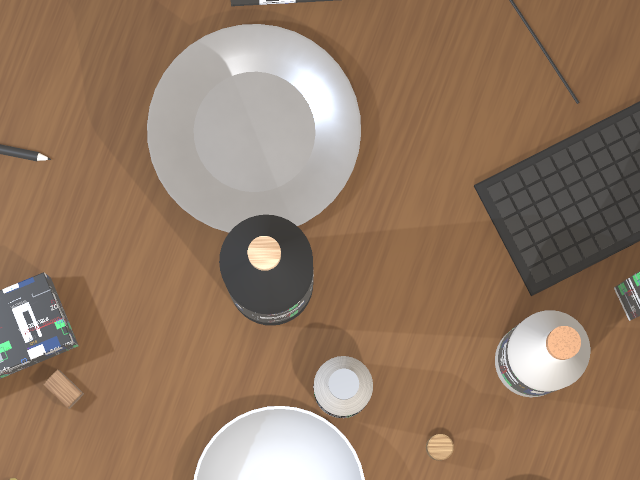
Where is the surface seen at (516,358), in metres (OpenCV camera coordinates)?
(0.187, 0.112, 2.064)

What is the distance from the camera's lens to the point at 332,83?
7.461 ft

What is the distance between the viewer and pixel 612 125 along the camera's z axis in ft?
7.442

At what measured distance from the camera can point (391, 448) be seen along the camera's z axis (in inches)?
88.50

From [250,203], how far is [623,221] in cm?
38.8

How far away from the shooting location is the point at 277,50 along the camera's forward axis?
2281 millimetres

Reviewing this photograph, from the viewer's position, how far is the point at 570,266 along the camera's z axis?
7.398ft

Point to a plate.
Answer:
(253,127)

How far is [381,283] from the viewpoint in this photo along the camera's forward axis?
2.267 metres

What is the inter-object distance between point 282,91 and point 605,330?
420 mm

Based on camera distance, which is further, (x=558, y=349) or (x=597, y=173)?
(x=597, y=173)

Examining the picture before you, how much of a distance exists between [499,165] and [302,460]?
0.371 meters

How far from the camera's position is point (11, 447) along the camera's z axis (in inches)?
88.47

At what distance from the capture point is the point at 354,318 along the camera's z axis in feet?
7.423

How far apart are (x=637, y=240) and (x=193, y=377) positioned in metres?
0.482

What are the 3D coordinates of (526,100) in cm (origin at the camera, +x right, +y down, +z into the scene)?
(21.7, -14.7, 228.8)

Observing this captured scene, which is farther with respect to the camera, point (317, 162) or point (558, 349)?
point (317, 162)
